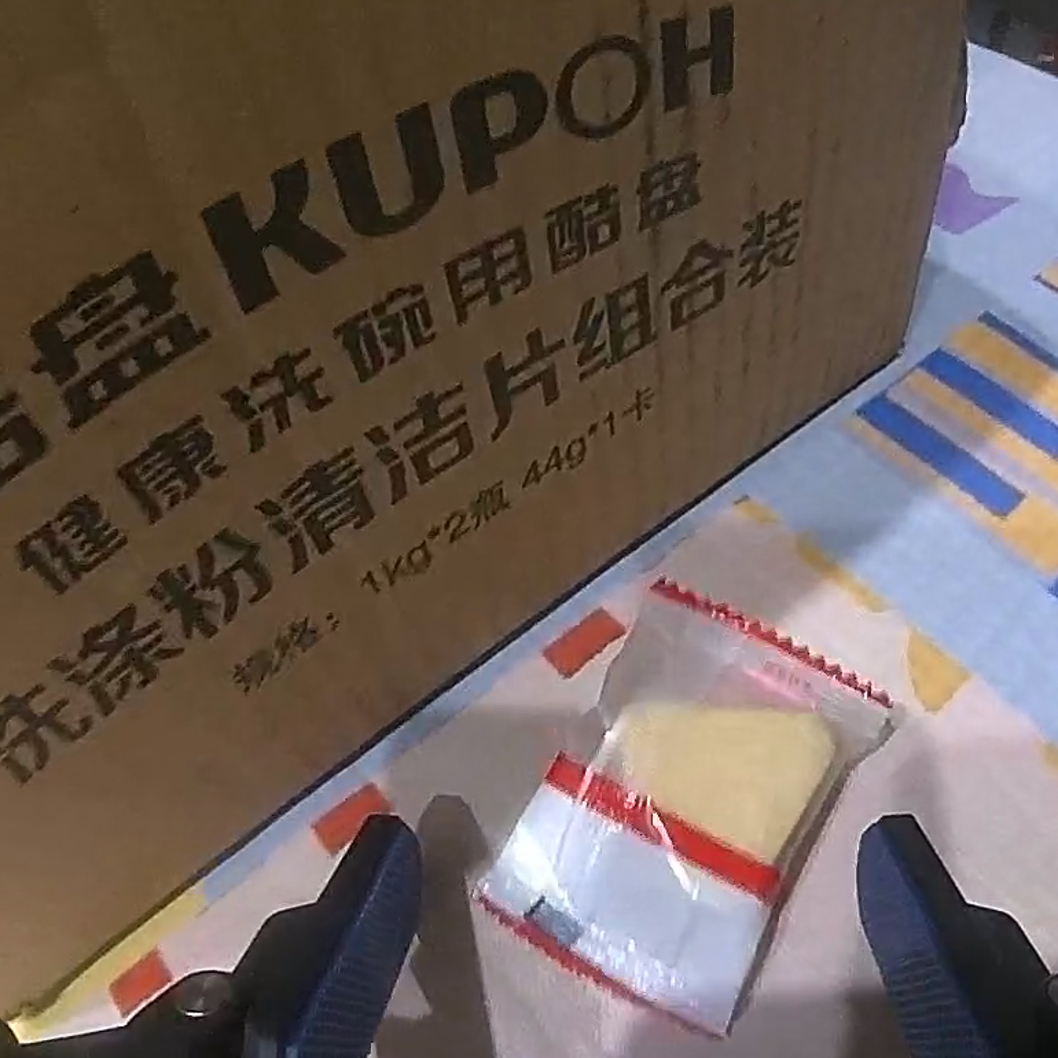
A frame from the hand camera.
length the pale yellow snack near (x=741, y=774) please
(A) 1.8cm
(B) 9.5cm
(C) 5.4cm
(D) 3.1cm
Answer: D
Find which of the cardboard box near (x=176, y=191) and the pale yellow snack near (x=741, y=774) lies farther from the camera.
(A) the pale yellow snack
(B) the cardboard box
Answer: A
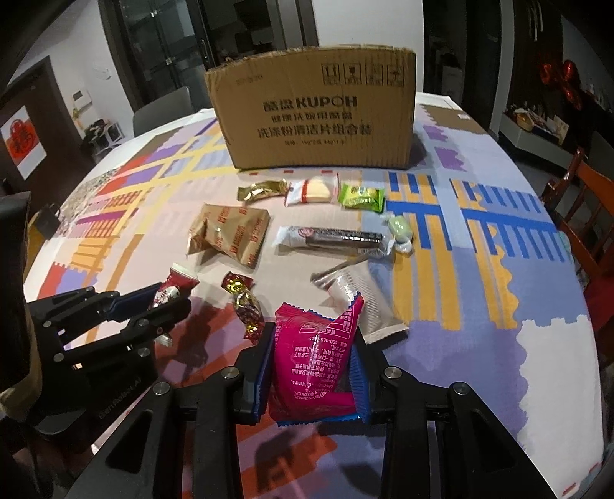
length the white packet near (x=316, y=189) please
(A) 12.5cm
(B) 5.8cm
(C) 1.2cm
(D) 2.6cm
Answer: B
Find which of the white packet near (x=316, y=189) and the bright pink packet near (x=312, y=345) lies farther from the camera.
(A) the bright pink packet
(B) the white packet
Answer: B
